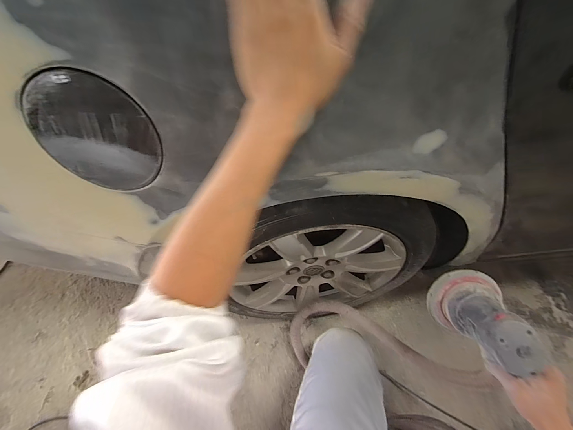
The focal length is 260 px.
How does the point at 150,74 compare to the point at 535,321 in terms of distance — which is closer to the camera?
the point at 150,74

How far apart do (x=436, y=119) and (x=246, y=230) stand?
0.929ft

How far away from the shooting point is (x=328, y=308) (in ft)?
2.605

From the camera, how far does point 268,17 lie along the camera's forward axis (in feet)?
0.780

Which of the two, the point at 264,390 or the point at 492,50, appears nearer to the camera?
the point at 492,50

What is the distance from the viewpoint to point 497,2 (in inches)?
10.33

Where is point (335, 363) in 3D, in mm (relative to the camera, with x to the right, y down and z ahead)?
(125, 382, 655)

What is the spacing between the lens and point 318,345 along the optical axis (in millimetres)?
741

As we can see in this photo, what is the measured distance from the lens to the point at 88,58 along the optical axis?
272mm

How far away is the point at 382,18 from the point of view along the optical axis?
26.1 cm

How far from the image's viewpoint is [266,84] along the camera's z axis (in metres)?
0.258

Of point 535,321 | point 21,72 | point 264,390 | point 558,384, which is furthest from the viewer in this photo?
point 535,321

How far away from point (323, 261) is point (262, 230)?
272mm

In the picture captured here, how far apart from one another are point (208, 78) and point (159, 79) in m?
0.054

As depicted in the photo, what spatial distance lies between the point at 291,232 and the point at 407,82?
324mm

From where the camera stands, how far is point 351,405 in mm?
578

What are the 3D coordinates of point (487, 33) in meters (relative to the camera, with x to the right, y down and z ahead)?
(0.220, -0.199, 0.280)

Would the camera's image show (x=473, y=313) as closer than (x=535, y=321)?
Yes

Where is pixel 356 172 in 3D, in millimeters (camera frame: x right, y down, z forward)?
(100, -61, 366)

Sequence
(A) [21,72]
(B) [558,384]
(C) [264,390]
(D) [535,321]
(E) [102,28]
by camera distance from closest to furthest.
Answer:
(E) [102,28] → (A) [21,72] → (B) [558,384] → (C) [264,390] → (D) [535,321]

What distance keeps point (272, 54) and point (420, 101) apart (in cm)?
19.2

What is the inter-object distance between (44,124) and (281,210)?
349 mm

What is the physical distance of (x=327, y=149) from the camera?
33.8 centimetres
